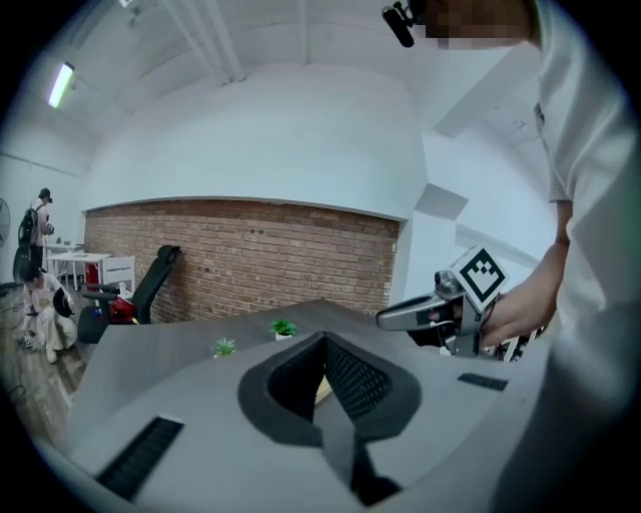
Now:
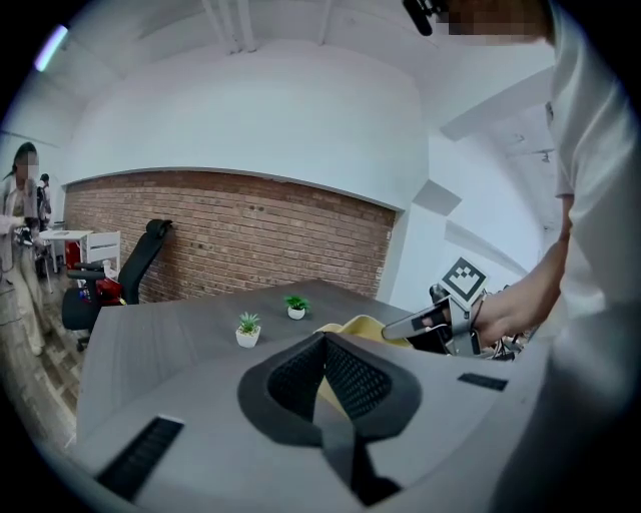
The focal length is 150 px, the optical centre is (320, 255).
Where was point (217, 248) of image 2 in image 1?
[222, 272]
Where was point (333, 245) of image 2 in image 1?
[334, 263]
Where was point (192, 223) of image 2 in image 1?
[199, 249]
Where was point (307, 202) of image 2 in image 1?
[306, 222]
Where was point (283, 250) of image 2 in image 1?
[285, 271]
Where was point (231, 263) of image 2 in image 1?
[236, 285]
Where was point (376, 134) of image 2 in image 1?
[368, 145]
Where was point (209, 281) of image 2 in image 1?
[216, 303]
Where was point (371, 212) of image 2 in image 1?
[372, 226]
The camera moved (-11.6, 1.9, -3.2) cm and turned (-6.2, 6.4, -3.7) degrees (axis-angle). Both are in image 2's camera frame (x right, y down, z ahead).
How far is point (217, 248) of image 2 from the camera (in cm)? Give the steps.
Same point in image 1: (222, 272)
Lens distortion: too large to triangulate
Depth ≈ 104.5 cm
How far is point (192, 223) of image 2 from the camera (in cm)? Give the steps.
Same point in image 1: (199, 249)
Lens distortion: too large to triangulate
Depth ≈ 98.6 cm
